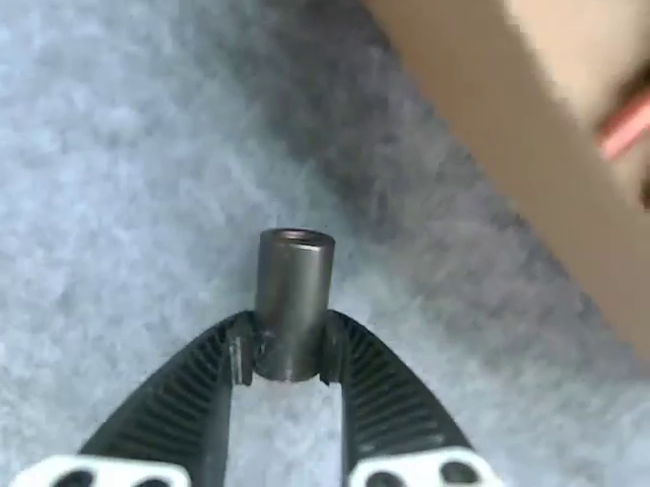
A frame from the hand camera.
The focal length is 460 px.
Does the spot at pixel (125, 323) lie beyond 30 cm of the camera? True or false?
False
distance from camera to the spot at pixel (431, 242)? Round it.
Approximately 13 cm
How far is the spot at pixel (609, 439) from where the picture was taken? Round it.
Approximately 14 cm
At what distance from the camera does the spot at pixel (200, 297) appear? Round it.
Approximately 13 cm
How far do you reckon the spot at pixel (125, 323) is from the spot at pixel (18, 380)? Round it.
Approximately 4 cm
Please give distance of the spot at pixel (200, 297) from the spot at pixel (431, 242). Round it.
Approximately 7 cm
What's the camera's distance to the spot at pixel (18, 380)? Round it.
Approximately 14 cm
